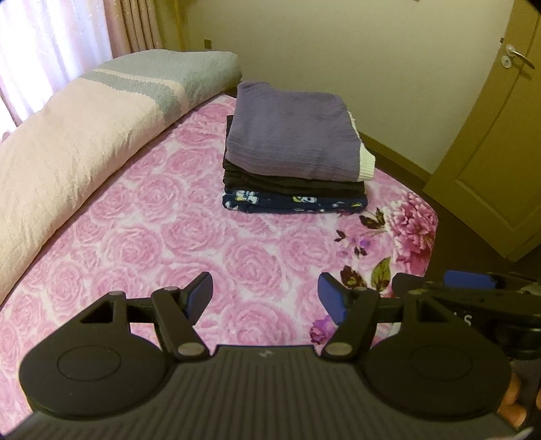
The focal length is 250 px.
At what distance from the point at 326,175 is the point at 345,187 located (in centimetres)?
5.3

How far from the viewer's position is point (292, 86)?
152.8 centimetres

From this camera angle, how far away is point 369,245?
482 mm

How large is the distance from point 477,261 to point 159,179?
1.531m

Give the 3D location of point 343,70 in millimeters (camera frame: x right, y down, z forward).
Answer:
(445, -836, 1218)

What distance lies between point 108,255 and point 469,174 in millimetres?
1493

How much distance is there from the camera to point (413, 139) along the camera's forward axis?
121.7 cm

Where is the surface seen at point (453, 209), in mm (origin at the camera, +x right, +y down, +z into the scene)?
(1064, -43, 1139)

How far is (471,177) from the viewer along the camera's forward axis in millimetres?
959

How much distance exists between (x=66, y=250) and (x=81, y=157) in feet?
0.767

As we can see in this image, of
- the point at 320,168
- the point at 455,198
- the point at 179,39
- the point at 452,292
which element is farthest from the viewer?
the point at 179,39

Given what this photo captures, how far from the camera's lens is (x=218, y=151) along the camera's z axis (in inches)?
24.59

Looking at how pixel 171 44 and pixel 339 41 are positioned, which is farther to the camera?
pixel 171 44

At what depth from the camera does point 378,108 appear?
4.091 ft

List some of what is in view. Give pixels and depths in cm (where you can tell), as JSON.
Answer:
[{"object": "long rolled quilt", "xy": [68, 162], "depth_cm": 48.6}, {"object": "purple knit sweater", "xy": [291, 139], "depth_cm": 43.7}, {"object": "wooden door", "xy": [500, 142]}]

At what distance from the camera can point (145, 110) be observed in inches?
22.80

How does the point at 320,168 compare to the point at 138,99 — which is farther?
the point at 138,99

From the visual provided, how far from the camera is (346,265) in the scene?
463mm
